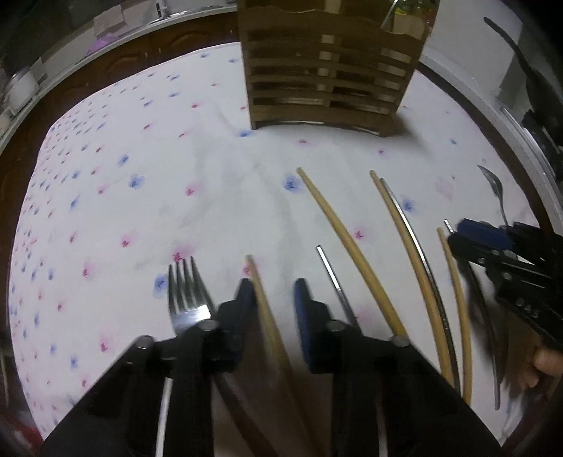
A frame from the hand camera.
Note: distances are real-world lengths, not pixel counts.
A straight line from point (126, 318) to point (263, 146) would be 16.9 cm long.
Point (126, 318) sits 11.2 cm from the camera.
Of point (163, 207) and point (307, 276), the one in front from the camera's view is point (307, 276).
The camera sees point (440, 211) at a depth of 15.0 cm.
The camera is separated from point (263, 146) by 17.4 cm.
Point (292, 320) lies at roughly 11.7 cm from the camera.
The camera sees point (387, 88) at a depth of 14.0 cm.
